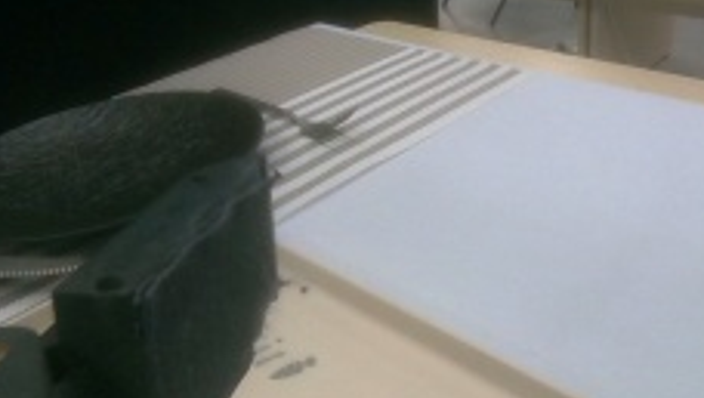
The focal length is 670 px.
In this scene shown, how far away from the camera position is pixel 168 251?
0.241ft

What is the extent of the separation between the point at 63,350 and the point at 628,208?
36.0cm

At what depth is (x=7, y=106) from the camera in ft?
2.161

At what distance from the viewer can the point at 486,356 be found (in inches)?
11.12

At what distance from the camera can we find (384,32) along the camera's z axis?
0.735m

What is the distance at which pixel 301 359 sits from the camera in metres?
0.312

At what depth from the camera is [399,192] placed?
0.428 meters

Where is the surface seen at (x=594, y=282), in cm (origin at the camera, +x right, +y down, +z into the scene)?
(12.2, 4.3, 32.8)

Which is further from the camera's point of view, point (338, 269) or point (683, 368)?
point (338, 269)

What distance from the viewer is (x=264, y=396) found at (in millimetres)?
298

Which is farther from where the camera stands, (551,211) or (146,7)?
(146,7)

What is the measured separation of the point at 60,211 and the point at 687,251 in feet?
1.211

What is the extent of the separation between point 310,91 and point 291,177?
14.7cm

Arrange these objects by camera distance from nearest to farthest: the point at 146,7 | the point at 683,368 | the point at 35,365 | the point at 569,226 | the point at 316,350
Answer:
the point at 35,365 < the point at 683,368 < the point at 316,350 < the point at 569,226 < the point at 146,7

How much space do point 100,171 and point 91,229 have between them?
0.294 feet

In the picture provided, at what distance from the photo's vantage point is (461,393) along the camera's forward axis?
278mm

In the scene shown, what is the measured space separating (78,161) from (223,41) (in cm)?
32.1

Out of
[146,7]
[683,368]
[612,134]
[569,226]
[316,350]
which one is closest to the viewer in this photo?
[683,368]

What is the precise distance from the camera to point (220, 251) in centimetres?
8.0

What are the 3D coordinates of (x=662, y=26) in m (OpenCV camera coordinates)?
(0.504, -0.280, 1.011)

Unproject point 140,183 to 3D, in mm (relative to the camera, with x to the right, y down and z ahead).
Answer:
(-133, -11, 461)

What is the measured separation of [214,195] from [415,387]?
0.220 metres

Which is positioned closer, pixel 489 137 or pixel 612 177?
pixel 612 177
